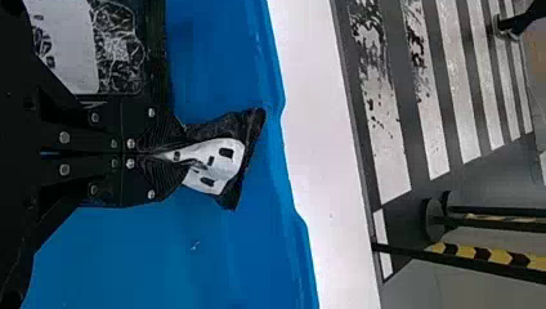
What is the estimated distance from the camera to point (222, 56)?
0.712 feet

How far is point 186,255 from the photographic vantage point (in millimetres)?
222

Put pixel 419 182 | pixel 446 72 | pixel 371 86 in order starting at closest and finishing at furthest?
pixel 371 86 → pixel 419 182 → pixel 446 72

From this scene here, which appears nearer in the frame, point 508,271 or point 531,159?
point 508,271

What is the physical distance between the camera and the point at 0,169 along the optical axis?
8.4cm

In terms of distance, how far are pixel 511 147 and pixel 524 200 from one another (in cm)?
81.4

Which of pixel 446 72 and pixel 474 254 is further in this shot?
pixel 446 72

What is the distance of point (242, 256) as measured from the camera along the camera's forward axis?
234mm

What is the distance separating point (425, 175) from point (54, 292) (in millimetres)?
2363

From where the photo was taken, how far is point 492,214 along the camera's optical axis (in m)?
2.017

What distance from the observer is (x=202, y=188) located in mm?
200

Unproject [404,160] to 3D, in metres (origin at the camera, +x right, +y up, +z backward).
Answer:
(0.931, -0.048, -1.964)

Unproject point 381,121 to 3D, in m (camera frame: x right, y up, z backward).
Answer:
(0.711, 0.209, -1.823)

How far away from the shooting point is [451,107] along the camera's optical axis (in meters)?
2.590

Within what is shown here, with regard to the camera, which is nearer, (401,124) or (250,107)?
(250,107)

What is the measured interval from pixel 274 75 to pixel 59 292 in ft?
0.649

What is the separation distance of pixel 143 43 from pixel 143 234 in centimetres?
13.7

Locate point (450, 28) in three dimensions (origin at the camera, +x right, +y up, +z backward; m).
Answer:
(1.771, 1.250, -2.765)

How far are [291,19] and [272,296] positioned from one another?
0.950ft

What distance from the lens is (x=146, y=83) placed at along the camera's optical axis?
19.3cm

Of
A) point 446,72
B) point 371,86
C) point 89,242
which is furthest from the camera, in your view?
point 446,72

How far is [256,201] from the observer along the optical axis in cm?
21.8

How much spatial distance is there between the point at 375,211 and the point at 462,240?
3.010ft
